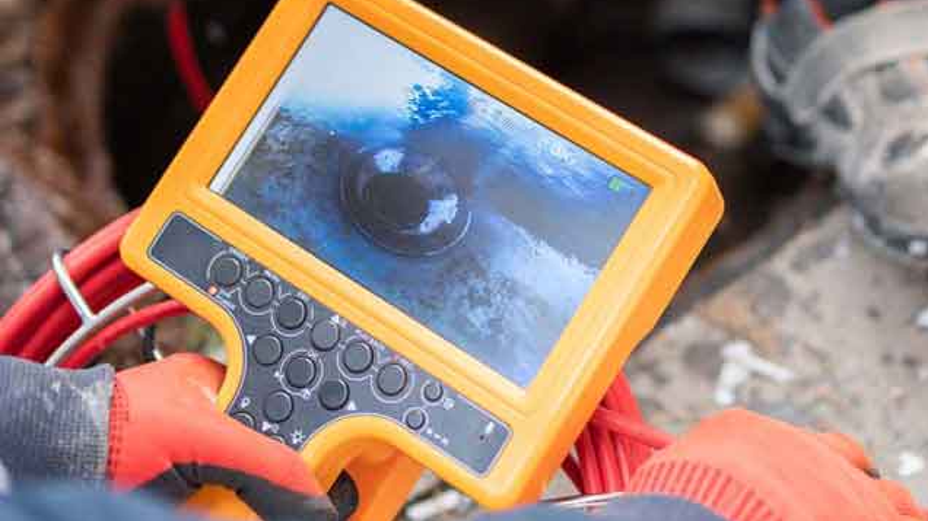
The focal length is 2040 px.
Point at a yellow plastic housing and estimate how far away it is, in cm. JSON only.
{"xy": [458, 371], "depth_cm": 83.8}
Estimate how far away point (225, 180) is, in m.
0.886
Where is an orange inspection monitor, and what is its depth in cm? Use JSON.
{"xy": [416, 244], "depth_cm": 86.6}
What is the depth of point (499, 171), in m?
0.864
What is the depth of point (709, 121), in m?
1.478
